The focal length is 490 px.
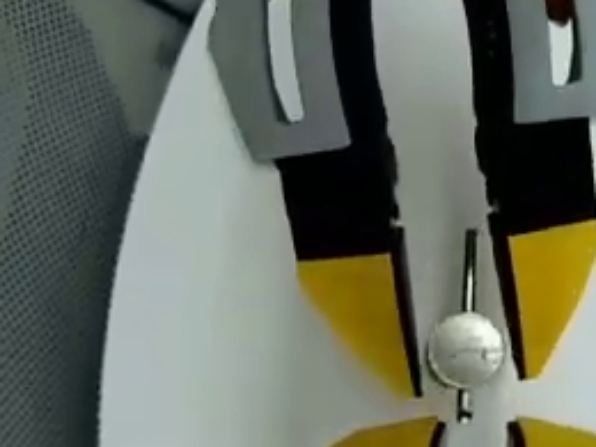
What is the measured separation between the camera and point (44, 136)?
22.6 cm

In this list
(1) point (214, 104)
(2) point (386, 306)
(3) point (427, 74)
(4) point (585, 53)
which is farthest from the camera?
(1) point (214, 104)

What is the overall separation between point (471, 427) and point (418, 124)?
127mm

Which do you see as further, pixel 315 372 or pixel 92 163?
pixel 92 163

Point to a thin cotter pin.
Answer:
(466, 276)

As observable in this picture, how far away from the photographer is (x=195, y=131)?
234mm

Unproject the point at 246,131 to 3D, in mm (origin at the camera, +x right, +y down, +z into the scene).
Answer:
(-11, -18, 98)

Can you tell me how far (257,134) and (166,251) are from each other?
0.135 meters

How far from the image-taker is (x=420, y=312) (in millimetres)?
179

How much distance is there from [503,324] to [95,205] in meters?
0.215

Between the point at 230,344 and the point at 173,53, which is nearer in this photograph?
the point at 230,344

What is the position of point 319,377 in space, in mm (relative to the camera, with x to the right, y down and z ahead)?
(6, 59, 183)

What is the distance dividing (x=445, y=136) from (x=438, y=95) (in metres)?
0.021

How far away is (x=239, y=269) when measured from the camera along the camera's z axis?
20.5 centimetres

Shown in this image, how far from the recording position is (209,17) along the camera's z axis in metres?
0.259

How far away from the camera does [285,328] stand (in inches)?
7.56

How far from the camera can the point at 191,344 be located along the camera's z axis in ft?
0.660

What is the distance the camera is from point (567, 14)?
0.077m
